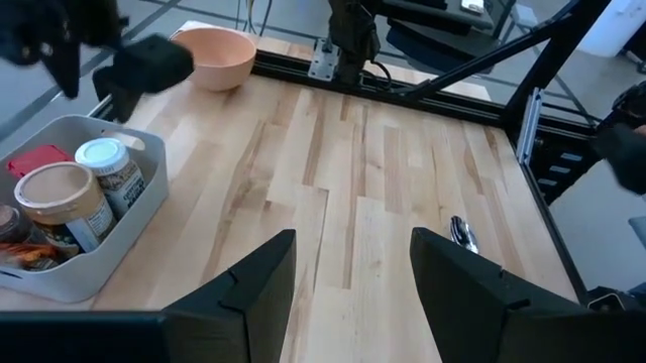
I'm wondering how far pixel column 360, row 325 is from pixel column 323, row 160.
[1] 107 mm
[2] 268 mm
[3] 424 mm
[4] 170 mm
[2]
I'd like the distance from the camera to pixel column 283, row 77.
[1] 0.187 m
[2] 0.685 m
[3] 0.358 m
[2]
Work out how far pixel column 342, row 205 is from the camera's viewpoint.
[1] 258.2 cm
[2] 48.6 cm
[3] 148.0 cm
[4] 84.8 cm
[2]
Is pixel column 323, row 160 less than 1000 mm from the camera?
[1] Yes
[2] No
[1]
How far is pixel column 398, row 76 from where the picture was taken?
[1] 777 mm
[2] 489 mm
[1]
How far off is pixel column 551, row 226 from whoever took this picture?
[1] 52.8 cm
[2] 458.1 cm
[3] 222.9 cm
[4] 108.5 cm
[1]
